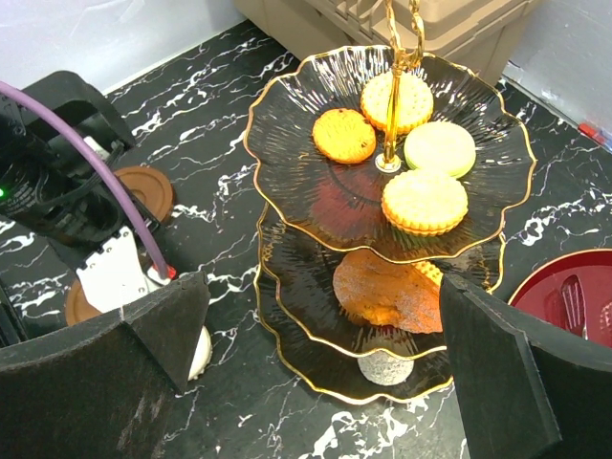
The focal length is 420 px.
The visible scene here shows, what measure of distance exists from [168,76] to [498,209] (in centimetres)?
58.5

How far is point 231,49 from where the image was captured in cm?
67.7

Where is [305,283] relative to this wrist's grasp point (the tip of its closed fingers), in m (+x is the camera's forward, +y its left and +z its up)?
(0.184, 0.005, -0.024)

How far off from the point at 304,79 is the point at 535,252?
361 mm

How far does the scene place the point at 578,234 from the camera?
478 mm

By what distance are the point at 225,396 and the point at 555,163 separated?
500 millimetres

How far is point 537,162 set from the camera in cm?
53.2

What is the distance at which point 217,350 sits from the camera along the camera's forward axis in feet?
1.488

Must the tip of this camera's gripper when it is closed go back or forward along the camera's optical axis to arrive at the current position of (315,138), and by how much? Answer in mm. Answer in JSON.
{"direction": "forward", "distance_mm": 115}

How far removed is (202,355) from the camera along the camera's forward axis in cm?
42.7

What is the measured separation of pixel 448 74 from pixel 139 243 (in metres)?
0.301

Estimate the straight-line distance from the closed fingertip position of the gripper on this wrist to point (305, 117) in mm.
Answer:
150

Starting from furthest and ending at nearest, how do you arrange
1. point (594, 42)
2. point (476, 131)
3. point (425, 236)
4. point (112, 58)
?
point (112, 58) → point (594, 42) → point (476, 131) → point (425, 236)

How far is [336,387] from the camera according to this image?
392 mm

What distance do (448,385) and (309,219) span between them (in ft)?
0.964

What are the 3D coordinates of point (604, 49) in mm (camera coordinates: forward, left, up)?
(494, -380, 230)

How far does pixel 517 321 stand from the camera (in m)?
0.091

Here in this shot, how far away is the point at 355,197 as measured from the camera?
24.5 cm

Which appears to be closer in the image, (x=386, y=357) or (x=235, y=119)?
(x=386, y=357)

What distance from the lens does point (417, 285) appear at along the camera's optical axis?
308 mm

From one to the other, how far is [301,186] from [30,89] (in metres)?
0.226

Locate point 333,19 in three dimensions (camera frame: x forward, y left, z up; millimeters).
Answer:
(454, -30, 230)

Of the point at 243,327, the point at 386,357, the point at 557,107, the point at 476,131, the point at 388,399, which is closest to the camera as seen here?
the point at 476,131

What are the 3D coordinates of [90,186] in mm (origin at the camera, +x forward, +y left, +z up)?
(358, 177, 35)

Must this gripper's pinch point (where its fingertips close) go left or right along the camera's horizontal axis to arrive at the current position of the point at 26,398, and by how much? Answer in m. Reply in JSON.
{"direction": "left", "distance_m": 0.048}

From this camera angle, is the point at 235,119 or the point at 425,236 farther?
the point at 235,119

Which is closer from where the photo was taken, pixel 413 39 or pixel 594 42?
pixel 413 39
